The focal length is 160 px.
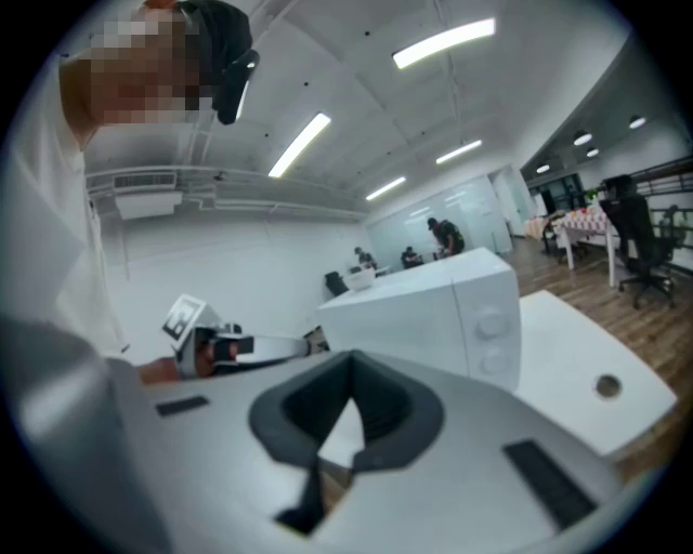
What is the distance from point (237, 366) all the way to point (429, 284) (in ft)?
1.026

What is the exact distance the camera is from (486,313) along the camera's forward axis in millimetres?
202

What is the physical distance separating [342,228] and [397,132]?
3.234 metres

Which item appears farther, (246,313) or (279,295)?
(279,295)

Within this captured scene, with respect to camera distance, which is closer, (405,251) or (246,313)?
(246,313)

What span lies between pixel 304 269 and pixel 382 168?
3747mm

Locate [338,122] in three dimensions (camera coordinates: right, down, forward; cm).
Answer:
(-22.3, -291.3, 249.4)

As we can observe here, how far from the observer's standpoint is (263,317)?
273.4cm

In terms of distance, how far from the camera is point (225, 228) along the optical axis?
2596mm

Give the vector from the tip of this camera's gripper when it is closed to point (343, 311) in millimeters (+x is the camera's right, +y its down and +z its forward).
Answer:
(-8, 42, 290)

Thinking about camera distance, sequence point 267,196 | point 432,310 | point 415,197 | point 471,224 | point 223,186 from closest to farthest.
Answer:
point 432,310
point 223,186
point 267,196
point 471,224
point 415,197

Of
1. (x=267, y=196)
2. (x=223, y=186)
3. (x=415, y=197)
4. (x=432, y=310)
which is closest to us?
(x=432, y=310)

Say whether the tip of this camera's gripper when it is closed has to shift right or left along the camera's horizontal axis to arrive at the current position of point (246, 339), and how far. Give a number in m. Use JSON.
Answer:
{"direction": "left", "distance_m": 0.104}

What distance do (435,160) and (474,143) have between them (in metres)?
1.498

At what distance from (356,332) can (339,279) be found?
3.161 meters

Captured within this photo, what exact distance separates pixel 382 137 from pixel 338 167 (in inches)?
55.44

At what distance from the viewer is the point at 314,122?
58.35 inches

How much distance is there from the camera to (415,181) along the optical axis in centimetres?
474.7

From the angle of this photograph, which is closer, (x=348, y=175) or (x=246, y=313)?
(x=246, y=313)

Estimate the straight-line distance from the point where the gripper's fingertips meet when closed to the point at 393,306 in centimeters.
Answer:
22.3

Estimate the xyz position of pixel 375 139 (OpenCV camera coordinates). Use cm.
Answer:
(61.6, -326.8, 329.6)

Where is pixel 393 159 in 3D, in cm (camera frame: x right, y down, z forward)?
(127.5, -331.0, 411.7)

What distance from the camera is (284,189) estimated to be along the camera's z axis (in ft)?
11.738

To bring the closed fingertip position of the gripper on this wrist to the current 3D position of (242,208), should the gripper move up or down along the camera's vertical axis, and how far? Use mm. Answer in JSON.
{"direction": "up", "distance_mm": 1229}

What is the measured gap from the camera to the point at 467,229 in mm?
4154

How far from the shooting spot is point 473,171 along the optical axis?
3630 mm

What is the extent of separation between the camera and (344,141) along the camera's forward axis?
309.7cm
